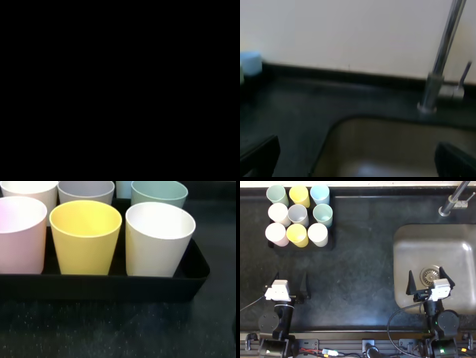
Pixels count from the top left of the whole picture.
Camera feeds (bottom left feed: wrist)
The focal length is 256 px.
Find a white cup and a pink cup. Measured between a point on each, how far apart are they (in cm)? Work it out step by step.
White cup: pixel (159, 238), depth ≈ 23.6 cm
Pink cup: pixel (11, 233), depth ≈ 24.1 cm
Difference in the image plane ≈ 13.9 cm
Depth difference = 24.1 − 23.6 = 0.5 cm
Total distance = √(difference in the image plane² + depth difference²) = √(13.9² + 0.5²) = 13.9 cm
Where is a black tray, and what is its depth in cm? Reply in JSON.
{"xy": [89, 286], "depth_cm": 26.5}
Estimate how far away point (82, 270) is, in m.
0.262
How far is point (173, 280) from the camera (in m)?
0.258
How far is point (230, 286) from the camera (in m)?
0.312
